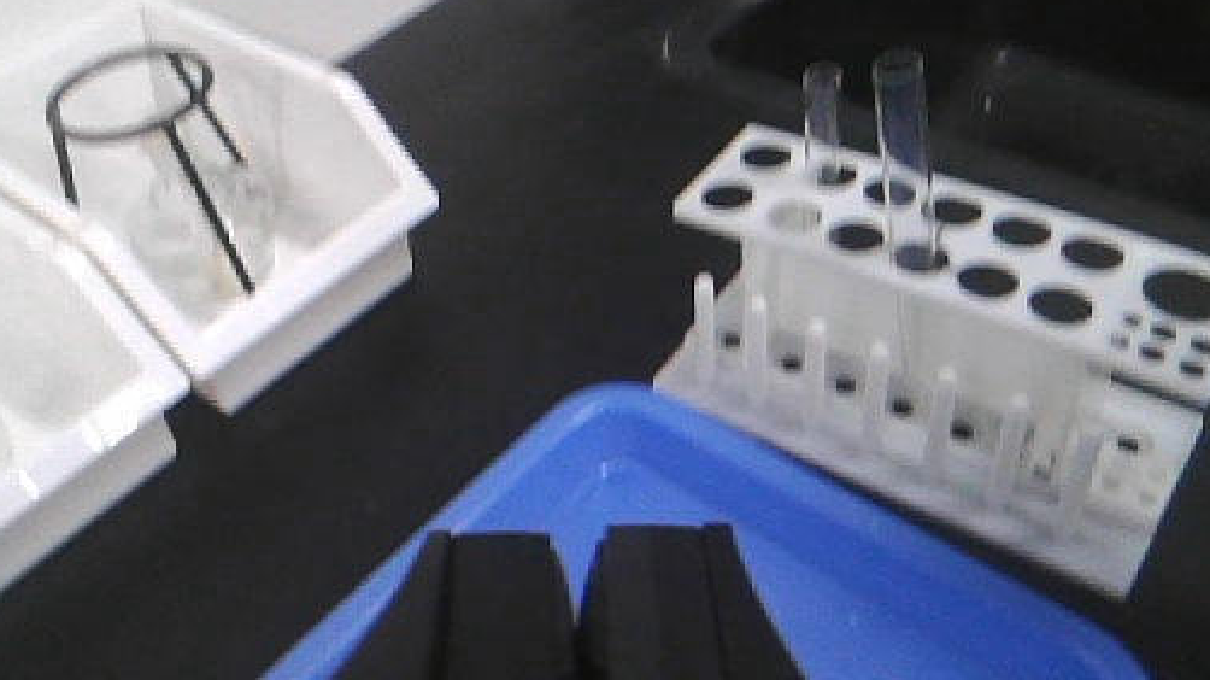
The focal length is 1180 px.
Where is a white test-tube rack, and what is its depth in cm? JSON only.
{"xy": [1018, 389], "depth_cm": 46.0}
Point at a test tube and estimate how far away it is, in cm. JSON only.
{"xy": [900, 68], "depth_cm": 43.6}
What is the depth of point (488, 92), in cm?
78.6
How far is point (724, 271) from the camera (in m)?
0.633
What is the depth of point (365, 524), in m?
0.535
